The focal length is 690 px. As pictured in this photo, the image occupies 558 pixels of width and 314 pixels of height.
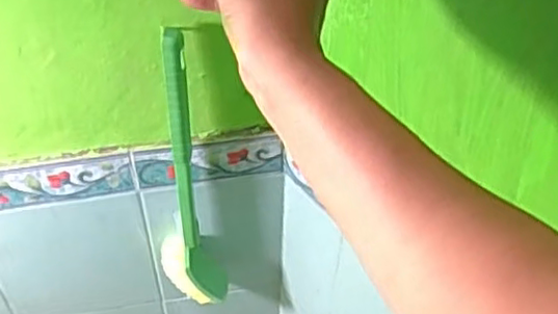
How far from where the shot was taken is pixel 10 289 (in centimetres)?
93.5

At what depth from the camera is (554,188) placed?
516mm

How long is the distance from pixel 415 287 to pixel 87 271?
0.692 metres

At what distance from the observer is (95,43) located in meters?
0.670

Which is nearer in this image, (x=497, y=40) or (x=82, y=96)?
(x=497, y=40)

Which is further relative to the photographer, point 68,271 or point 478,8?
point 68,271

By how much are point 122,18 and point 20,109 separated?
15.9 cm

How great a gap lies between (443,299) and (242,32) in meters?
0.185

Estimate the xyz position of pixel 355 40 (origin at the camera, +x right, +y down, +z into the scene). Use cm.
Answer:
(7.1, -10.8, 64.3)

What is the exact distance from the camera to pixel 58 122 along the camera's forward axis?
2.424 feet

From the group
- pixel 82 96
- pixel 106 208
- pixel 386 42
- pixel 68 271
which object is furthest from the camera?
pixel 68 271

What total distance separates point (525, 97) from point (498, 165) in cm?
7.6

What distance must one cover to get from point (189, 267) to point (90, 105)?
25.9 cm

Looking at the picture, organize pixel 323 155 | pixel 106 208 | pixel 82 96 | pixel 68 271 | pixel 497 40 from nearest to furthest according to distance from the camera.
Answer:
pixel 323 155 < pixel 497 40 < pixel 82 96 < pixel 106 208 < pixel 68 271

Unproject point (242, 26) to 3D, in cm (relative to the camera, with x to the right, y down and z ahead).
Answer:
(-2.1, -7.5, 39.9)

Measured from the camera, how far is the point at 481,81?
0.531m

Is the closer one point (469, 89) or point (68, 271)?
point (469, 89)

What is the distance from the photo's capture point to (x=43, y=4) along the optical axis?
24.68 inches

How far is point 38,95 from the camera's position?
70.8cm

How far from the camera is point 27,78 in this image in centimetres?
68.7

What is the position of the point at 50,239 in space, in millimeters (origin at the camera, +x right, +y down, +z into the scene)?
(-286, 103, 866)

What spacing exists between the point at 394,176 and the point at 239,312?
30.91 inches

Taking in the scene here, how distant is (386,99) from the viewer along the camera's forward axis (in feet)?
2.126
